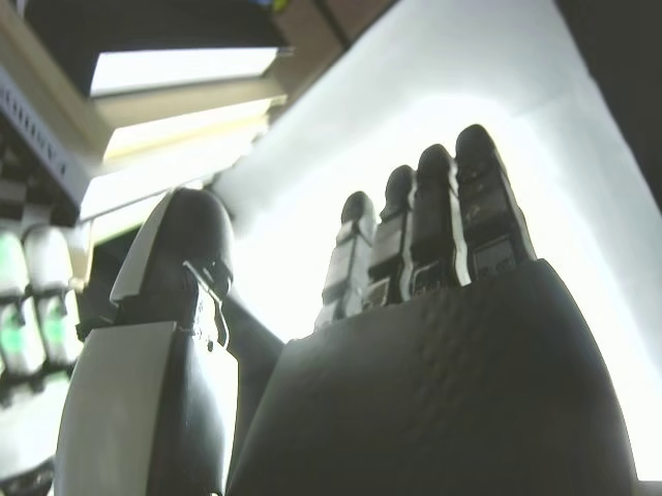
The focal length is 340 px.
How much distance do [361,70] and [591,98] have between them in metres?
0.259

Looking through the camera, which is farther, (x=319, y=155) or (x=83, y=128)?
(x=319, y=155)

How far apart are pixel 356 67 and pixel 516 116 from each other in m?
0.202

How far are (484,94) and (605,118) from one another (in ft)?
0.416

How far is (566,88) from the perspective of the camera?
0.353 m

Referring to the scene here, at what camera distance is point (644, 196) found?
1.228 feet

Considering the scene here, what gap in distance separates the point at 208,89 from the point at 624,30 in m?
0.384

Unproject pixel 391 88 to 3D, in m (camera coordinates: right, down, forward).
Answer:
(0.046, -0.218, 0.422)

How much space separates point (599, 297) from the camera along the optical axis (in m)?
0.454

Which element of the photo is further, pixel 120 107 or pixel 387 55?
pixel 387 55

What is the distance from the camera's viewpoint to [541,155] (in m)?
0.394

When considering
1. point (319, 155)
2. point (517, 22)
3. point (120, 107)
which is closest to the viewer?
point (120, 107)

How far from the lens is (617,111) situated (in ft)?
1.139

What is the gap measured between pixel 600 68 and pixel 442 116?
162mm

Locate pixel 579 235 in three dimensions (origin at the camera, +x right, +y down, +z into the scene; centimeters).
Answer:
(28.1, -3.6, 42.3)

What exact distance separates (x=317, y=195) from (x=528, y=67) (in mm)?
328

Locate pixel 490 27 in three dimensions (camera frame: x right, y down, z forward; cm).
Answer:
(14.2, -24.7, 35.2)

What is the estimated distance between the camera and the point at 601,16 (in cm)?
31.7

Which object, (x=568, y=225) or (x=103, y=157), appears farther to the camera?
(x=568, y=225)

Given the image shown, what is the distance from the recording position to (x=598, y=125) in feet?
1.177

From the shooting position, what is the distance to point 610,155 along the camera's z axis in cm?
36.7

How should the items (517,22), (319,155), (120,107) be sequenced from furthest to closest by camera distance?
(319,155), (517,22), (120,107)

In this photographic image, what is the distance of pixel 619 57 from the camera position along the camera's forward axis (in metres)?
0.327
